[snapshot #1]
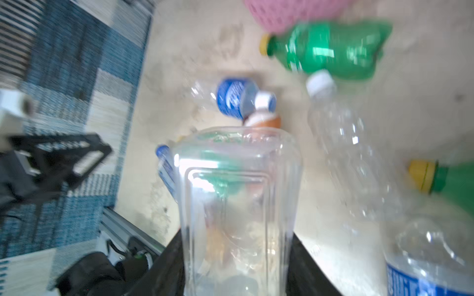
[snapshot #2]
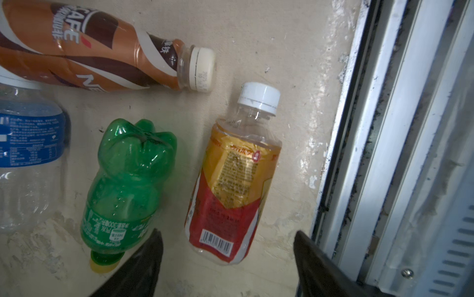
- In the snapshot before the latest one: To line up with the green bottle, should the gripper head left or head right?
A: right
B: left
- A
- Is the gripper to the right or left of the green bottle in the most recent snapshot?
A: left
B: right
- B
